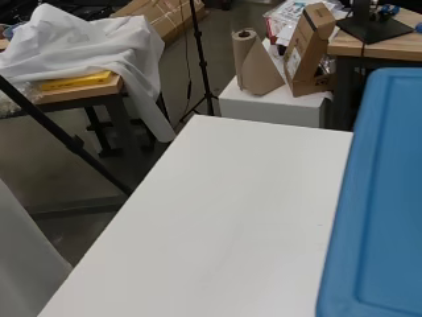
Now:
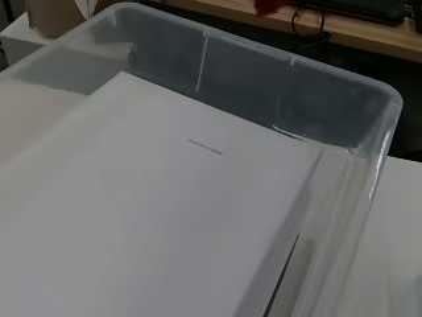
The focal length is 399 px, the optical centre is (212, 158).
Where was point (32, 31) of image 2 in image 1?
[241, 90]
